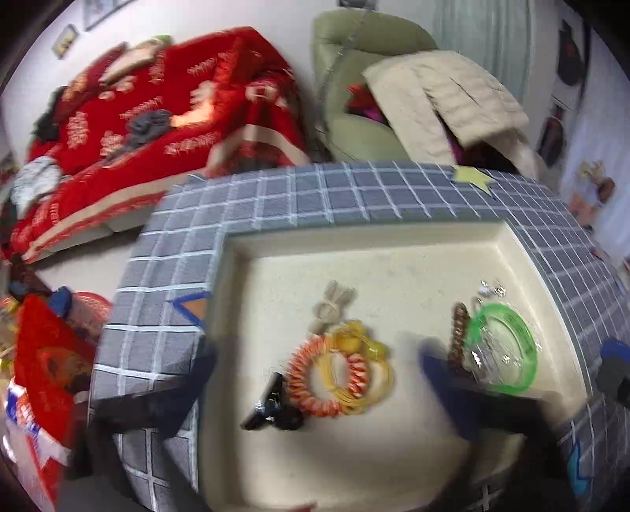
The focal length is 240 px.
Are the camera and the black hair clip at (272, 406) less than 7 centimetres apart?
No.
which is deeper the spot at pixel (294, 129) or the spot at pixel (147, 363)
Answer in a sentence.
Of the spot at pixel (294, 129) and the spot at pixel (147, 363), the more remote from the camera is the spot at pixel (294, 129).
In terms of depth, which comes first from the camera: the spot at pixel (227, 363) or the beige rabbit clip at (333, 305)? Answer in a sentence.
Of the spot at pixel (227, 363) and the beige rabbit clip at (333, 305), the one in front from the camera's view is the spot at pixel (227, 363).
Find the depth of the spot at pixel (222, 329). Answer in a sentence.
The camera's distance to the spot at pixel (222, 329) comes out to 16.2 centimetres.
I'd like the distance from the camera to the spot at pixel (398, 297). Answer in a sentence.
From the lens, the spot at pixel (398, 297) is about 18.8 centimetres away.
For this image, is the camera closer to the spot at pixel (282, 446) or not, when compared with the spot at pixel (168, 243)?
Yes.
